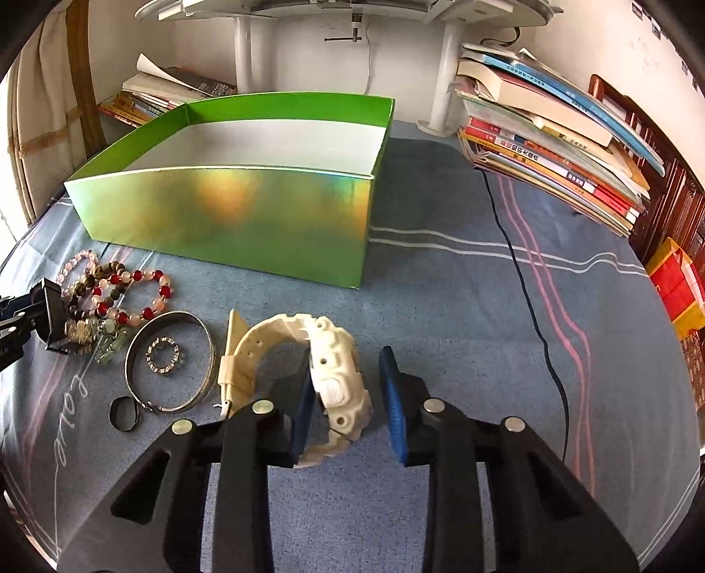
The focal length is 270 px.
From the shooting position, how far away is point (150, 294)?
5.79 inches

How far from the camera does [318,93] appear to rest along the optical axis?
237 millimetres

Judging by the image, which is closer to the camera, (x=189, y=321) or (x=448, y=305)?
(x=189, y=321)

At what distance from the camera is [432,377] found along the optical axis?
0.127 meters

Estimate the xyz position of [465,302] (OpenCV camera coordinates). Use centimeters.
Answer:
(7.4, 1.0, 15.9)

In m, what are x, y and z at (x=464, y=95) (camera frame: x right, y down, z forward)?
(0.137, -0.225, 0.240)

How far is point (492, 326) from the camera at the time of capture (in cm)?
14.8

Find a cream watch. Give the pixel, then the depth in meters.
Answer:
(336,380), 0.085 meters

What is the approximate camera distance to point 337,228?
0.399 feet

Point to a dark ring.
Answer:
(124,412)

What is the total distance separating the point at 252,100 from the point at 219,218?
223mm

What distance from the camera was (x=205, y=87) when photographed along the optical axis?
1.113 ft

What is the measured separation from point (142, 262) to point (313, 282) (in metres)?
0.140

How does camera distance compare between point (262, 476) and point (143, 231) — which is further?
point (143, 231)

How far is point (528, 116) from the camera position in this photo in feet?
0.652

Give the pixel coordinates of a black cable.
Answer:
(527, 299)

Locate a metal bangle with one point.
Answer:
[170, 366]

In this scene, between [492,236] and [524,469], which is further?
[492,236]

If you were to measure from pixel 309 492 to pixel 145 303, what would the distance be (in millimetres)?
150

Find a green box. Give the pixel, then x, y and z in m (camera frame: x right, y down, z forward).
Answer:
(229, 221), at (-0.063, -0.035, 0.131)

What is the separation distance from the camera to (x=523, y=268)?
18.3 cm

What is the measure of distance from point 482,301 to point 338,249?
0.100 meters
